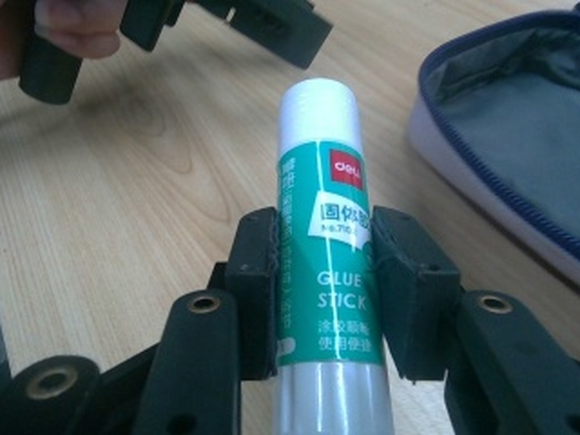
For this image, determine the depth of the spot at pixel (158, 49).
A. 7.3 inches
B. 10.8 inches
B. 10.8 inches
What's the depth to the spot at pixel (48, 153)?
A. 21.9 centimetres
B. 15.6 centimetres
A. 21.9 centimetres
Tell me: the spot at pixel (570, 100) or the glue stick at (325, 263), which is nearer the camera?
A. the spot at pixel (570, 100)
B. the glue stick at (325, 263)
B. the glue stick at (325, 263)
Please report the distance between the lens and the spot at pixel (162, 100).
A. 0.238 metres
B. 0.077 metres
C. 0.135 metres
A. 0.238 metres
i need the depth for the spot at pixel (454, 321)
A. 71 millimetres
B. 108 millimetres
A. 71 millimetres
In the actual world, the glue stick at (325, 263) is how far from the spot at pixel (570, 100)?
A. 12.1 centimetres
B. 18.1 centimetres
B. 18.1 centimetres
